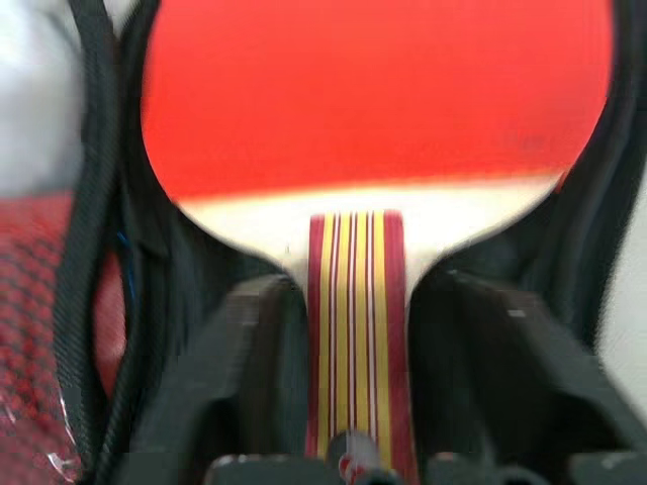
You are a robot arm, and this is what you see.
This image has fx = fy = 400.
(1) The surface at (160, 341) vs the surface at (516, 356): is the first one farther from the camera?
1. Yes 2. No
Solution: 1. Yes
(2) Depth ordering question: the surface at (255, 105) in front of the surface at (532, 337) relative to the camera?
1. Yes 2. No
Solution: 2. No
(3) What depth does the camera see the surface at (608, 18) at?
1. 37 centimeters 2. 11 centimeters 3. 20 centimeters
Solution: 2. 11 centimeters
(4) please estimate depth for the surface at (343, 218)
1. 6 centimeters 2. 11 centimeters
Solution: 2. 11 centimeters
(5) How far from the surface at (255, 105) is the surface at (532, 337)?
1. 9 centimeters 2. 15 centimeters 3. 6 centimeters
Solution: 1. 9 centimeters
